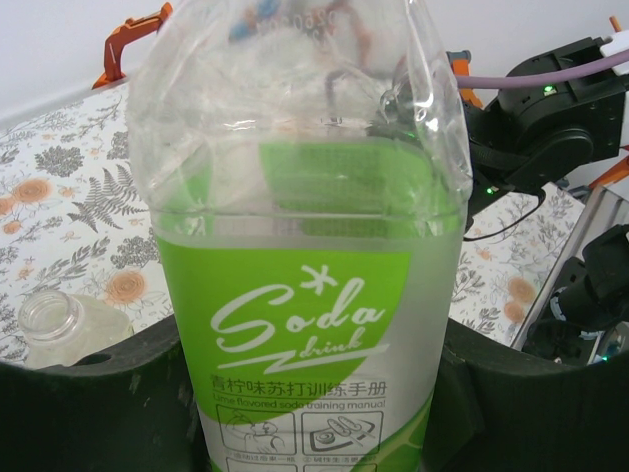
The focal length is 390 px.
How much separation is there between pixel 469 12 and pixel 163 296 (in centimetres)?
68.5

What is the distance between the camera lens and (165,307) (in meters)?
0.437

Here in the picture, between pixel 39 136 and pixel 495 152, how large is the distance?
1.941 ft

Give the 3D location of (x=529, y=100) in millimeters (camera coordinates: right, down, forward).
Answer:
(145, -92, 265)

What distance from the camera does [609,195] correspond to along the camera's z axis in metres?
0.695

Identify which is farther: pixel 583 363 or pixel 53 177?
pixel 53 177

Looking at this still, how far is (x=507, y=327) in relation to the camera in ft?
1.638

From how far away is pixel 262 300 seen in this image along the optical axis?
0.201 feet

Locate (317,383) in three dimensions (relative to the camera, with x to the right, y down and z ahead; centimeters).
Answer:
(0.0, 2.5, 6.7)

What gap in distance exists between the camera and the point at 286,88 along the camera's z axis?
0.209 ft

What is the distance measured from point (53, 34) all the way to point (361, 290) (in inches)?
27.39

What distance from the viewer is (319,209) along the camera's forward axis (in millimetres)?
58

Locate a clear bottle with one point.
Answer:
(53,320)

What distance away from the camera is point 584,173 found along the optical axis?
713mm

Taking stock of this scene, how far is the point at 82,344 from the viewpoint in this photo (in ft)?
0.734

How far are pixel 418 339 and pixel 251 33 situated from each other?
0.196ft

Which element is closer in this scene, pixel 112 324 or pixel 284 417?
pixel 284 417

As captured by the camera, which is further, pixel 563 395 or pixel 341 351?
pixel 341 351
